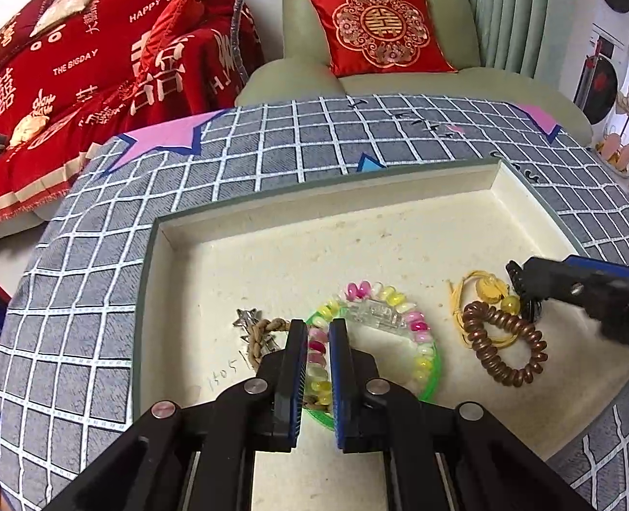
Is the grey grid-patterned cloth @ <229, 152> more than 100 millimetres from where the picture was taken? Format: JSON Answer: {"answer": true}
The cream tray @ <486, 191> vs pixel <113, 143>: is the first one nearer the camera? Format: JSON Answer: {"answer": true}
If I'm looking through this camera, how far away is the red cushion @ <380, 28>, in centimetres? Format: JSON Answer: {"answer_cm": 70}
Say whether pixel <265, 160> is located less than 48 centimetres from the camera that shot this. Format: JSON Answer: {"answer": true}
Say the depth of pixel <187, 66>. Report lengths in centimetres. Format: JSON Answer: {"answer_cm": 58}
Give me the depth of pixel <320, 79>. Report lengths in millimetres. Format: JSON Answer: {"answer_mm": 630}
